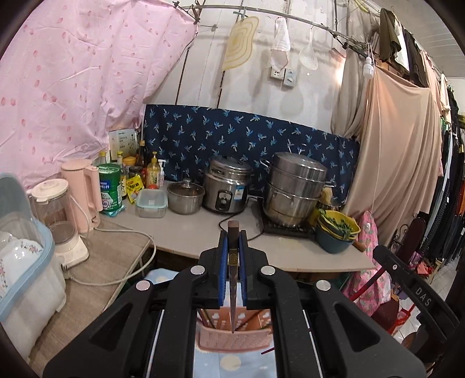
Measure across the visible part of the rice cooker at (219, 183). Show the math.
Real span ~ 22.6 cm
Endpoints: (203, 180), (247, 190)
Span in the image = sqrt((247 - 203)**2 + (190 - 180)**2) = 45 px
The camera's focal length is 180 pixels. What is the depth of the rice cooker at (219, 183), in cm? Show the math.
Distance = focal length * real span / span in the image = 180 * 22.6 / 45 = 90.4 cm
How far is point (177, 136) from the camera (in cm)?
105.7
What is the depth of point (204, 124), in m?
1.014
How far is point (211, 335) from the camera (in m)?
0.264
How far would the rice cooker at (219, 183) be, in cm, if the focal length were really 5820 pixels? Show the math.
Distance = focal length * real span / span in the image = 5820 * 22.6 / 45 = 2922.9 cm
